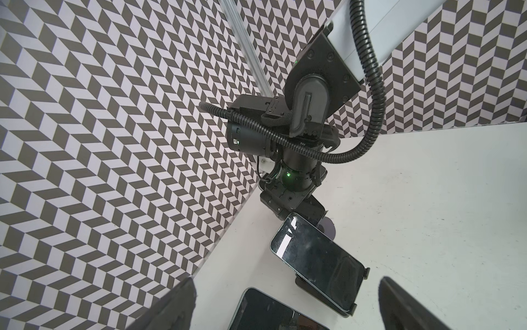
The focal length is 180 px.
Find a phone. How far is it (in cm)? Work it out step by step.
Location: (319, 260)
Edge pixels: (305, 281), (338, 245)
Apparent span = √((338 − 305)² + (281 − 245)²) = 49 px
Real span ≈ 7.4 cm
Distance = focal length × real span / apparent span = 180 × 7.4 / 49 = 27.2 cm
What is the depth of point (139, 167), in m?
0.432
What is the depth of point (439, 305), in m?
0.271
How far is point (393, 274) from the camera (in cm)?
32.2
